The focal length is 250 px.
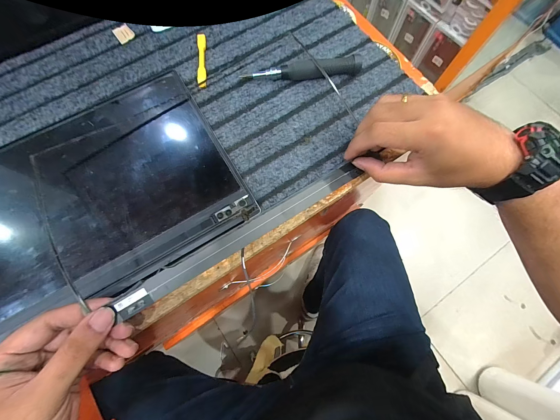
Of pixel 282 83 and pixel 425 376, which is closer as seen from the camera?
pixel 282 83

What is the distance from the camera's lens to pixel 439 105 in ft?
0.676

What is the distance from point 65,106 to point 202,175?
0.197 metres

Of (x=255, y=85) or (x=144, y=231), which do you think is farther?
(x=255, y=85)

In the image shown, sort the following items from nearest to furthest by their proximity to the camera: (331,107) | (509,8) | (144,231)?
(144,231) → (331,107) → (509,8)

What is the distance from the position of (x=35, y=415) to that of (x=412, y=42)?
1.060 m

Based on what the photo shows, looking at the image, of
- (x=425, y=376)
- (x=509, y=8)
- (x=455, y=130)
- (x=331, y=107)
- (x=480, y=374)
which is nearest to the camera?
(x=455, y=130)

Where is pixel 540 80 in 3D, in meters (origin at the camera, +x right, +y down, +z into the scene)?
(1.342, -0.669, 1.289)

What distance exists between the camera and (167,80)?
306 mm

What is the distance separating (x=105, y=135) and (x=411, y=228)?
1086 millimetres

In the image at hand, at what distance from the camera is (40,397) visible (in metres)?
0.164

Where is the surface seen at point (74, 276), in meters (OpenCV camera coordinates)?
(-0.194, 0.063, 0.237)

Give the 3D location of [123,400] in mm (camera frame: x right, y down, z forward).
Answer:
(-249, 304, 399)

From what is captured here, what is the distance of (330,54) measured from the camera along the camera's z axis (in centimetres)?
32.4

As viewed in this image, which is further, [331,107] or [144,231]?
[331,107]

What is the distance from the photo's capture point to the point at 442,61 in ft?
2.412

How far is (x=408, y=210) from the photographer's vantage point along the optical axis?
41.22 inches

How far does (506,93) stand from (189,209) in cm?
174.9

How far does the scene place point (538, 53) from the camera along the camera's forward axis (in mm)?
1324

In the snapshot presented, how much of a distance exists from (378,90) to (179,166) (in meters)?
0.255

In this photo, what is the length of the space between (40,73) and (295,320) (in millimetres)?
924

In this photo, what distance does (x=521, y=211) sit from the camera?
22.4 centimetres

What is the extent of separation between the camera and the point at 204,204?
259mm
